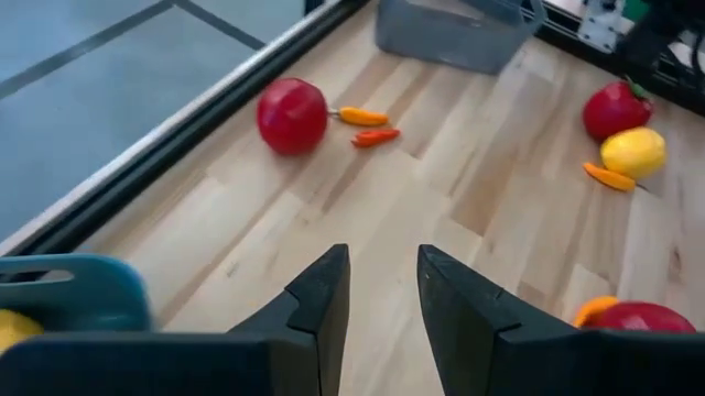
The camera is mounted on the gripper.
<question>If the gripper was sweeping rightward in the camera view to line up with the lemon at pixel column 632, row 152 and stopped now, which describes its error, overshot or stopped short?</question>
<answer>stopped short</answer>
<question>If I want to set a napkin beside the red fruit at pixel column 292, row 109 on the side away from the lemon, which side of the red fruit at pixel column 292, row 109 is that in the image, left or right?</question>
<answer>left</answer>
